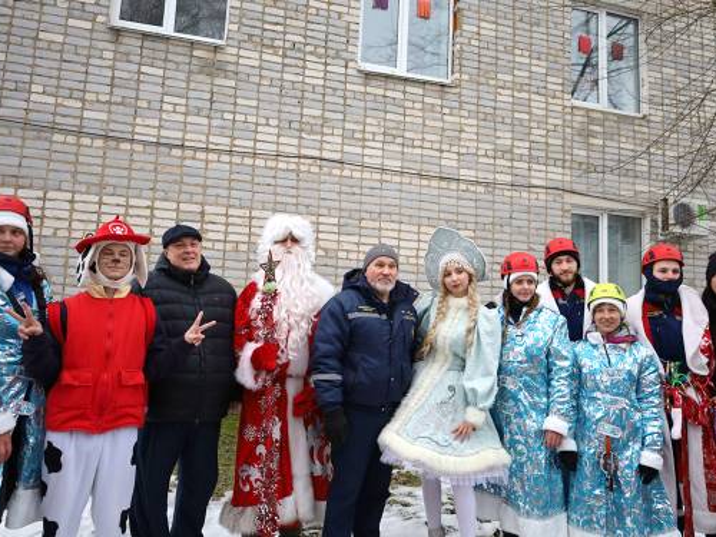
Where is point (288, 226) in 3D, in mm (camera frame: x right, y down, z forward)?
(-416, -250, 3557)

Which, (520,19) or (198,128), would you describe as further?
(520,19)

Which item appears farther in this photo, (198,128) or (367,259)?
(198,128)

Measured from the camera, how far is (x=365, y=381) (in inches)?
121

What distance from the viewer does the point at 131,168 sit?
5.86 meters

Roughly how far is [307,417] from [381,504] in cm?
63

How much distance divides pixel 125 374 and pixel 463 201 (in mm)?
4793

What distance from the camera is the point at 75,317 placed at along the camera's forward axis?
8.95 feet

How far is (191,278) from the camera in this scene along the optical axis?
10.5 feet

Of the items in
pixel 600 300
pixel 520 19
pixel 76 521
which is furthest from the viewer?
pixel 520 19

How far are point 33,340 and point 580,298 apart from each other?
2.95m

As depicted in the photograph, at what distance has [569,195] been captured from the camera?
718cm

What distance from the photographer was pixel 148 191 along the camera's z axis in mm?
5882

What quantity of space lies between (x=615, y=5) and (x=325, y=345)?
7.23m

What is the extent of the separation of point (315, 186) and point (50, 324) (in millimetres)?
3885

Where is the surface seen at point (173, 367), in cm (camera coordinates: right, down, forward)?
(-90, 49, 294)

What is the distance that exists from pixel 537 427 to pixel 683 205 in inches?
228

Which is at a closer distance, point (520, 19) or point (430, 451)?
point (430, 451)

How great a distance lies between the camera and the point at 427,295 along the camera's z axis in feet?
11.8

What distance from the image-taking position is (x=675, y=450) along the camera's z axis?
3.20 meters

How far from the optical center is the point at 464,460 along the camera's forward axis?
119 inches

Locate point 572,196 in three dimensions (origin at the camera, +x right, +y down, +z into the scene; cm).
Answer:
(267, -89, 721)

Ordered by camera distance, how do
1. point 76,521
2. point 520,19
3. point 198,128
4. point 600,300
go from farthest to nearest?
point 520,19, point 198,128, point 600,300, point 76,521
